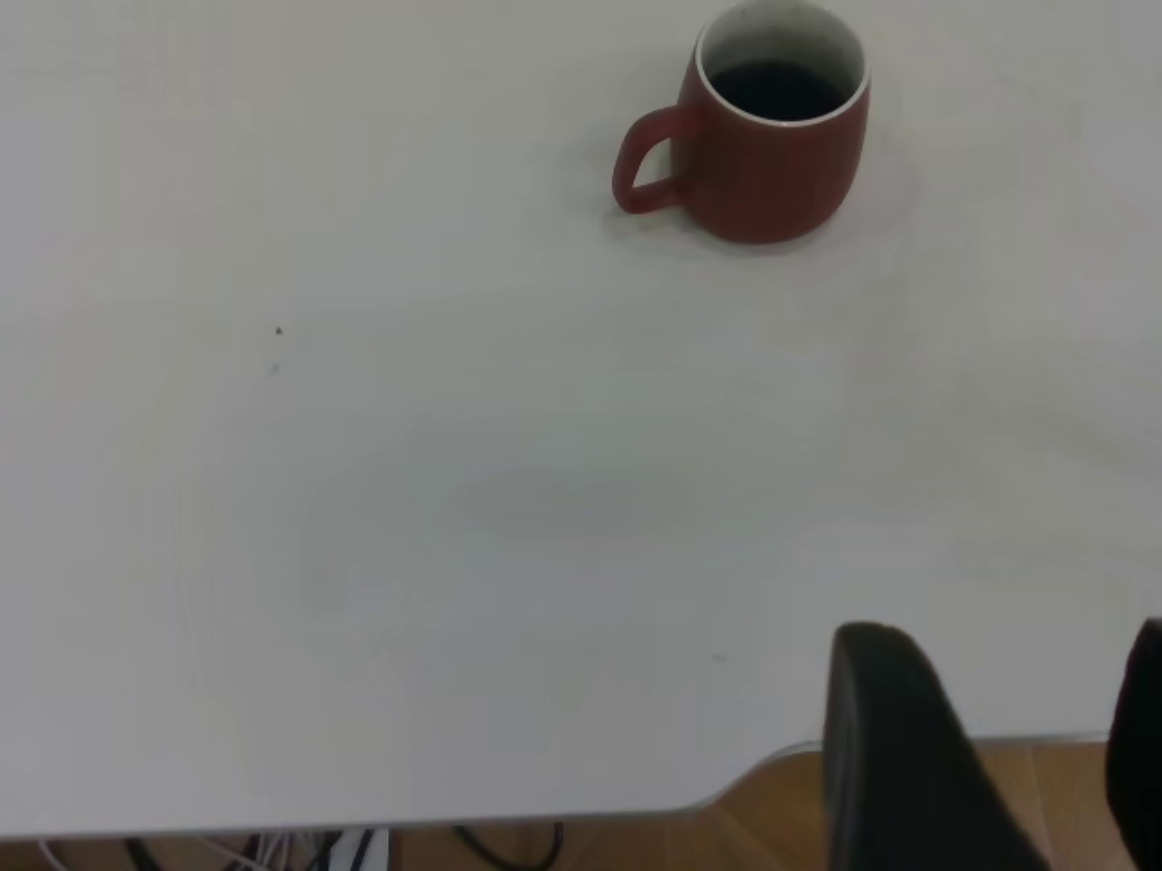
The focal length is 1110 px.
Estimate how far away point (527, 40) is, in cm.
61.6
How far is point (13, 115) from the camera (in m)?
0.595
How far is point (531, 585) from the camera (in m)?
0.484
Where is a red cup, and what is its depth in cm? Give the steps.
Position in the image: (770, 137)
Opposite edges: (680, 96), (861, 148)
Size in the image = √((861 - 680)² + (148 - 96)²) = 188 px
Physical size ≈ 8.8 cm
Distance from the camera = focal length × physical size / size in the image = 1110 × 8.8 / 188 = 52.0 cm
